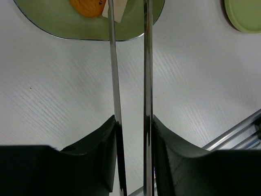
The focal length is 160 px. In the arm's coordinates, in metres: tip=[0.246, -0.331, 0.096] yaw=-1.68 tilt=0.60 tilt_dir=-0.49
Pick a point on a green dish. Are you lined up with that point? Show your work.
Green dish: pixel (61, 24)
Going straight down, the gripper lands at: (120, 95)
Gap right in the picture ≈ -0.062 m
Gap up in the picture ≈ 0.086 m
Picture right, in the arm's axes = (cos(yaw), sin(yaw)) = (cos(-1.68), sin(-1.68)) = (-0.109, -0.994)
Picture up, in the arm's axes = (-sin(yaw), cos(yaw)) = (0.994, -0.109)
Move = gap right × picture right + gap up × picture up = -0.062 × (-0.109, -0.994) + 0.086 × (0.994, -0.109) = (0.092, 0.052) m
Goal = tip + move = (0.246, -0.331) + (0.092, 0.052) = (0.338, -0.279) m
Distance to move = √(0.092² + 0.052²) = 0.106 m
Lined up (within 0.02 m)? 0.106 ≥ 0.02, so no
